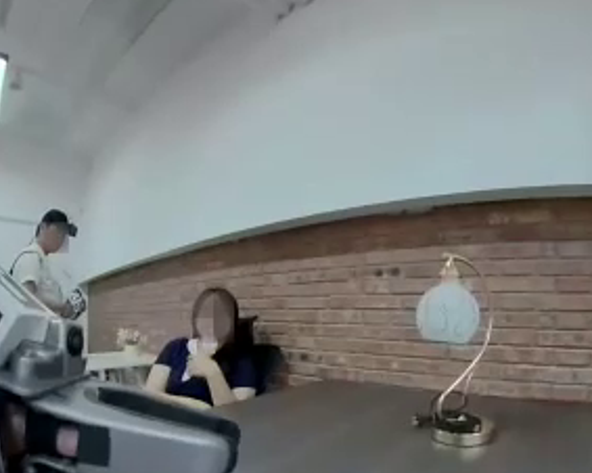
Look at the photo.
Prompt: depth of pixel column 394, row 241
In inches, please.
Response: roughly 46.1 inches

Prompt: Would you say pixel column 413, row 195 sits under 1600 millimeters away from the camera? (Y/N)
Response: Y

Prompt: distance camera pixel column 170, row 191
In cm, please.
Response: roughly 227.1 centimeters

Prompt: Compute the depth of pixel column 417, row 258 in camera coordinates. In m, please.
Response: roughly 1.087 meters

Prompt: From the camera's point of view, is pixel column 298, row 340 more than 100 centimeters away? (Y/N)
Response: Y

